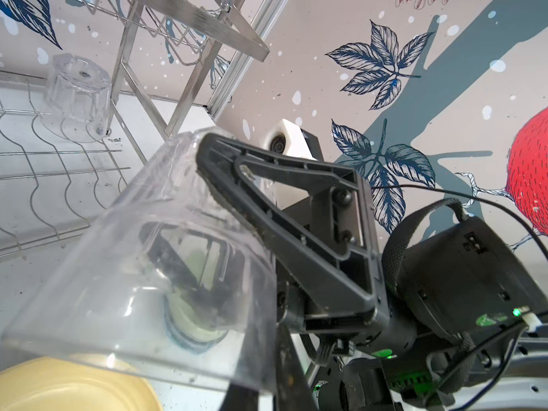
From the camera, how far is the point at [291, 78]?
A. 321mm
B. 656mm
B
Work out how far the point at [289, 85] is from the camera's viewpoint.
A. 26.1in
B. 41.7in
A
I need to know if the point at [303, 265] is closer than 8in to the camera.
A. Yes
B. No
A
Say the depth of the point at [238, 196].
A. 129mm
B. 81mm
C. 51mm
B
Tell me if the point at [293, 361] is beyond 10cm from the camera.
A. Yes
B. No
B
